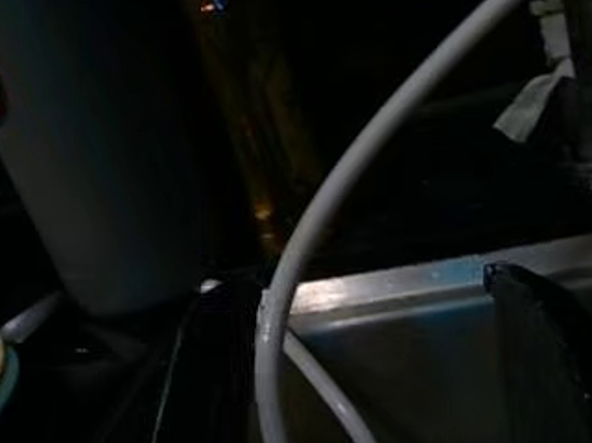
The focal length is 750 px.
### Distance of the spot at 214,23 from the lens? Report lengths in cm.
41.4

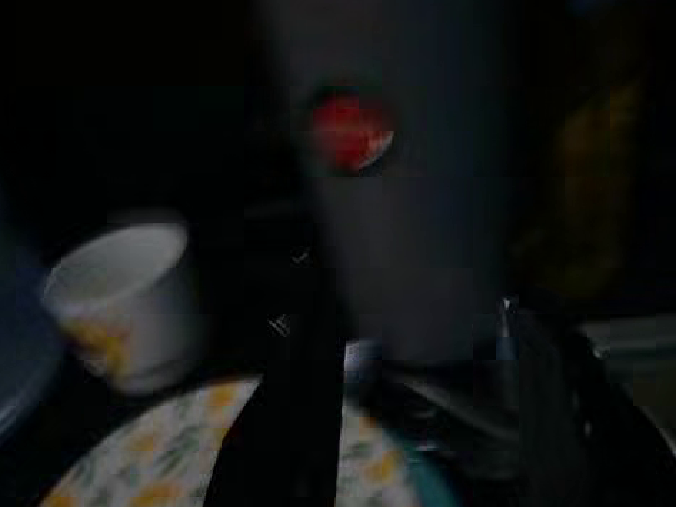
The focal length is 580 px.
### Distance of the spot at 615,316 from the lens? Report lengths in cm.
36.7

